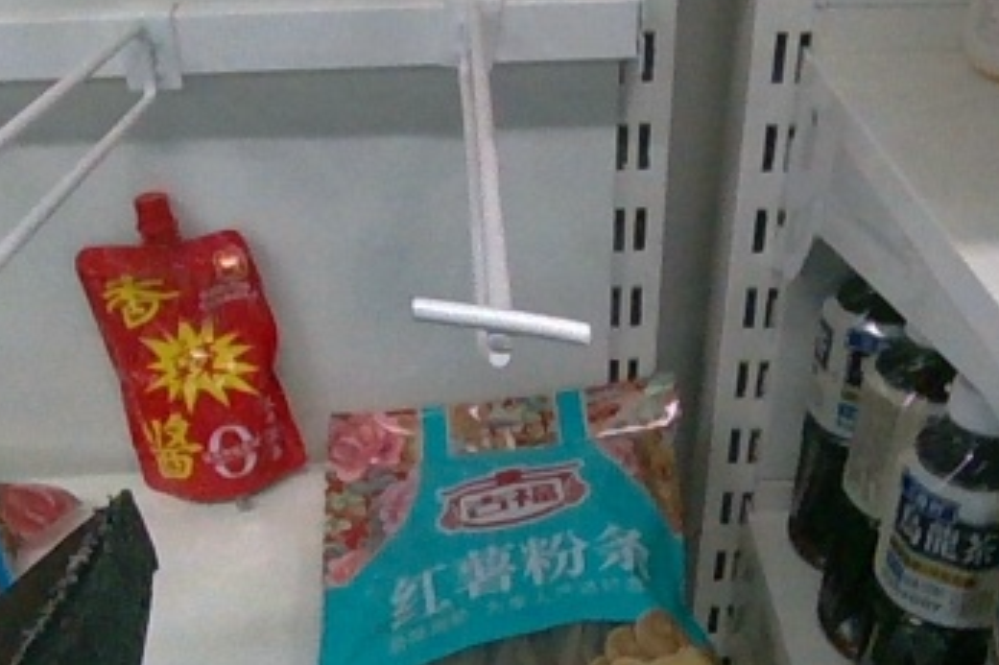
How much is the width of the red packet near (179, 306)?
about 3.5 inches
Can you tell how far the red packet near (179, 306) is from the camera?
about 23.9 inches
